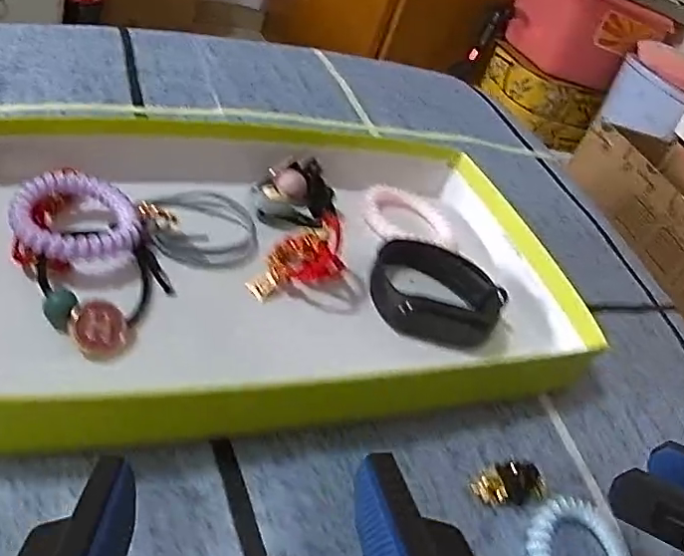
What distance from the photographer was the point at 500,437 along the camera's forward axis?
0.241 m

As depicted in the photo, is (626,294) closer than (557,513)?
No

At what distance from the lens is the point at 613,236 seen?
0.422m

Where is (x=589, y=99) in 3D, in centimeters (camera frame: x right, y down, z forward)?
(51.0, -36.0, 113.4)

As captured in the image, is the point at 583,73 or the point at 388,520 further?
the point at 583,73

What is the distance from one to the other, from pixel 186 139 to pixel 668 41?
3.911 ft

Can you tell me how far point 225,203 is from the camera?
0.936 ft

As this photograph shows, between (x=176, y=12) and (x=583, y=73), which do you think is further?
(x=176, y=12)

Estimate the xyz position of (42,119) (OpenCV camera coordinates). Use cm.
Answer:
(-12.9, -7.2, 24.1)

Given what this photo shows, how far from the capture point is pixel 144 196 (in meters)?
0.270

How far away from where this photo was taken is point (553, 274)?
0.961ft

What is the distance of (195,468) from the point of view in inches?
7.21

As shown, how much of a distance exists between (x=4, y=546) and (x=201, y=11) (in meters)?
1.854

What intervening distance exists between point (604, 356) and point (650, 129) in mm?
840

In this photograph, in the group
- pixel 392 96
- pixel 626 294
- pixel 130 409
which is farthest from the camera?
pixel 392 96

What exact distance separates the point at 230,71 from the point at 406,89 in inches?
5.99

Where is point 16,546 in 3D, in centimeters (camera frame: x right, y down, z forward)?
(-8.9, 7.6, 14.2)

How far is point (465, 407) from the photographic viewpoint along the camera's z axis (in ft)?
0.809

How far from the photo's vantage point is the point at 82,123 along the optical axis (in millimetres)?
251

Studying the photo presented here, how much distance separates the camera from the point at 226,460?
19.0 cm

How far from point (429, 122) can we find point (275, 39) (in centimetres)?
142.1

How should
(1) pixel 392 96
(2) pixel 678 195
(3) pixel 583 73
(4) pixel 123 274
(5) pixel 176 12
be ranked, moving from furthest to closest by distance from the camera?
(5) pixel 176 12, (3) pixel 583 73, (2) pixel 678 195, (1) pixel 392 96, (4) pixel 123 274

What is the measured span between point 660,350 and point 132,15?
5.085ft
